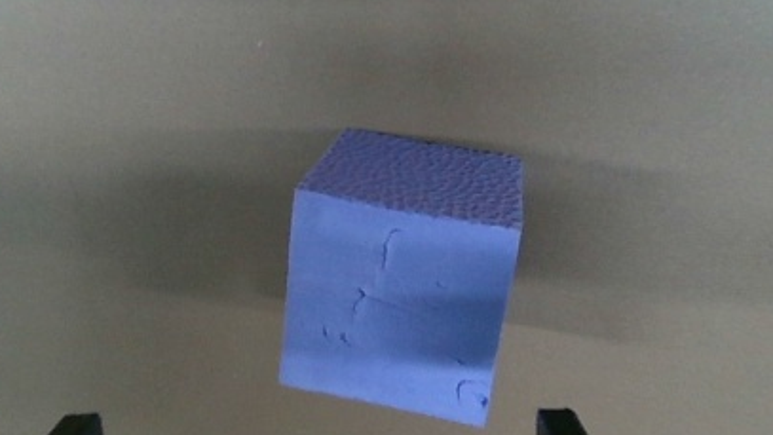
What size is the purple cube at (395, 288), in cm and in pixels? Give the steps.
True span: about 8.0 cm
Endpoints: (376, 402), (420, 142)
Span in pixels = sqrt((420 - 376)^2 + (402 - 142)^2) = 264 px
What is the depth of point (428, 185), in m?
0.208
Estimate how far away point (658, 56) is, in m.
0.219
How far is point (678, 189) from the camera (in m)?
0.231
